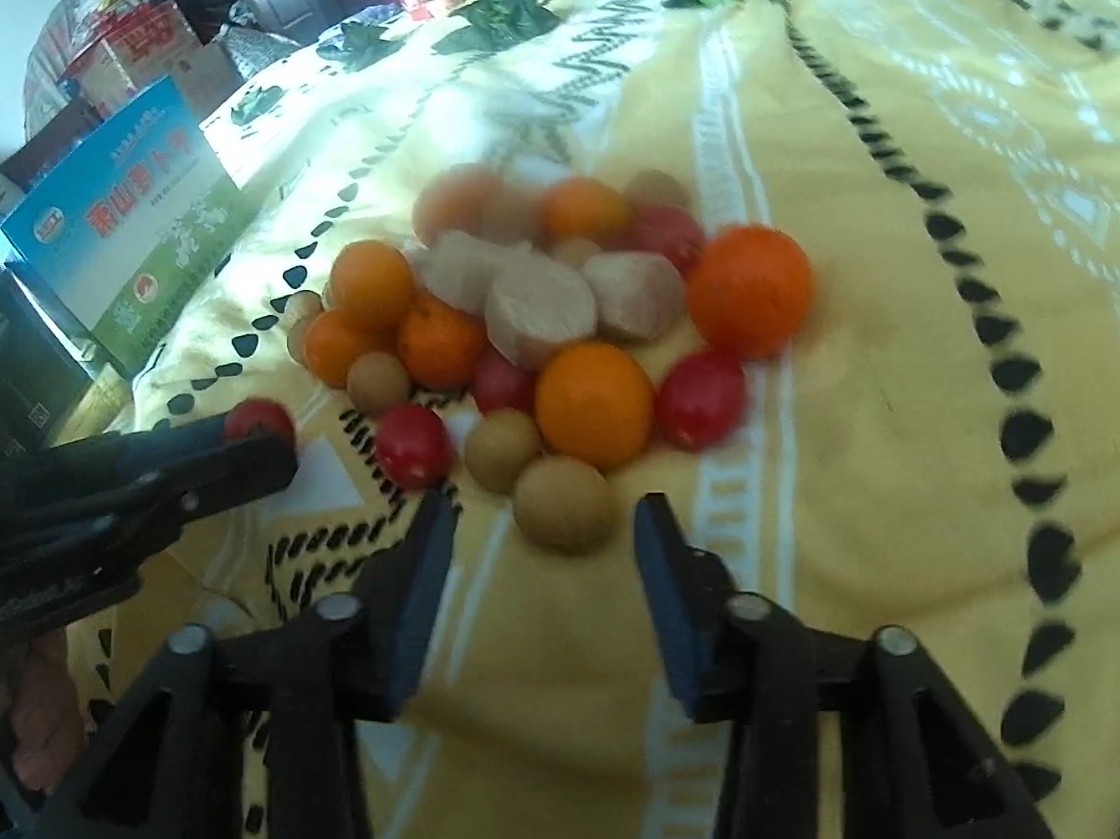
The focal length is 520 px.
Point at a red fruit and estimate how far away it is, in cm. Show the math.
Location: (703, 393)
Edge pixels: (701, 352), (701, 450)
Size in the image = 450 - 352 = 98 px
Actual size ≈ 2.7 cm
Depth = focal length * actual size / size in the image = 520 * 2.7 / 98 = 14.3 cm
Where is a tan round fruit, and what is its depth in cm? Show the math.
Location: (503, 441)
Edge pixels: (475, 481), (526, 414)
Size in the image = sqrt((526 - 475)^2 + (481 - 414)^2) = 84 px
Actual size ≈ 2.4 cm
Depth = focal length * actual size / size in the image = 520 * 2.4 / 84 = 14.9 cm
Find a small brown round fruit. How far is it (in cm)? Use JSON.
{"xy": [378, 385], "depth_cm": 18.0}
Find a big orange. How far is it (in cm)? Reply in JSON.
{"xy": [750, 287], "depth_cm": 13.2}
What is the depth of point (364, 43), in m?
0.588
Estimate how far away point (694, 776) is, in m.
0.082
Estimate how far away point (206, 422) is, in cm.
16.0
